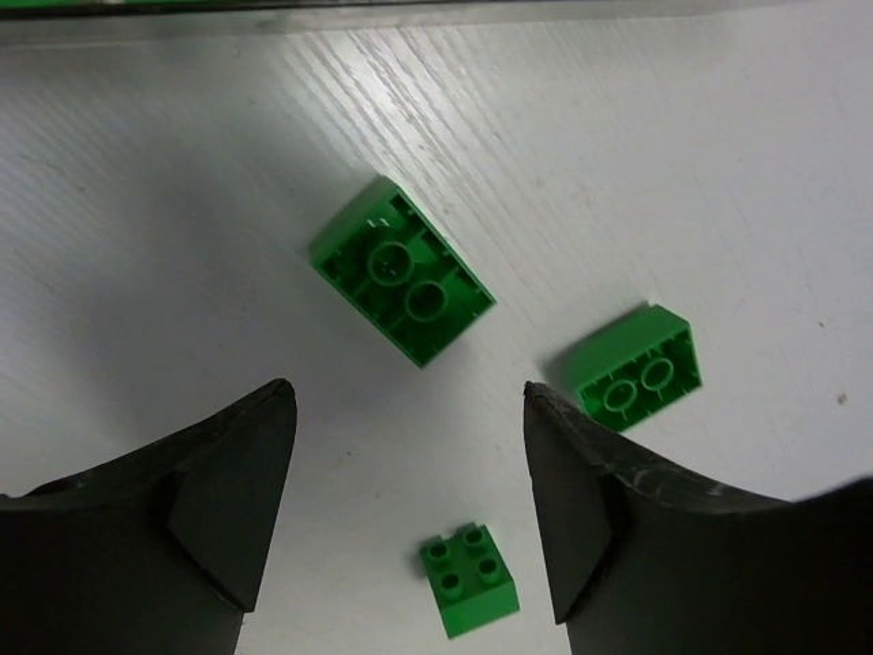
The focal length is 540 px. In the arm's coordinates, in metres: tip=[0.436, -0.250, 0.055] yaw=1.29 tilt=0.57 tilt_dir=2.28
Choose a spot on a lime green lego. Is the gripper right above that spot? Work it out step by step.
Lime green lego: pixel (634, 367)
Spot straight below the gripper: (373, 338)
Error right in the picture ≈ 0.091 m
Error up in the picture ≈ -0.014 m
Picture right, in the arm's axes = (cos(yaw), sin(yaw)) = (cos(1.29), sin(1.29)) = (0.277, 0.961)
Picture up, in the arm's axes = (-sin(yaw), cos(yaw)) = (-0.961, 0.277)
Move = error right · picture right + error up · picture up = 0.091 · (0.277, 0.961) + (-0.014) · (-0.961, 0.277) = (0.039, 0.084) m
Target = tip + move = (0.436, -0.250) + (0.039, 0.084) = (0.475, -0.166) m
Distance to move = √(0.039² + 0.084²) = 0.093 m
Lined up (within 0.02 m)? 0.093 ≥ 0.02, so no
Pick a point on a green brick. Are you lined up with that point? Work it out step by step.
Green brick: pixel (379, 253)
Spot straight below the gripper: (373, 338)
Error right in the picture ≈ -0.002 m
Error up in the picture ≈ 0.035 m
Picture right, in the arm's axes = (cos(yaw), sin(yaw)) = (cos(1.29), sin(1.29)) = (0.277, 0.961)
Picture up, in the arm's axes = (-sin(yaw), cos(yaw)) = (-0.961, 0.277)
Move = error right · picture right + error up · picture up = -0.002 · (0.277, 0.961) + 0.035 · (-0.961, 0.277) = (-0.034, 0.008) m
Target = tip + move = (0.436, -0.250) + (-0.034, 0.008) = (0.402, -0.242) m
Distance to move = √((-0.034)² + 0.008²) = 0.035 m
Lined up (within 0.02 m)? 0.035 ≥ 0.02, so no
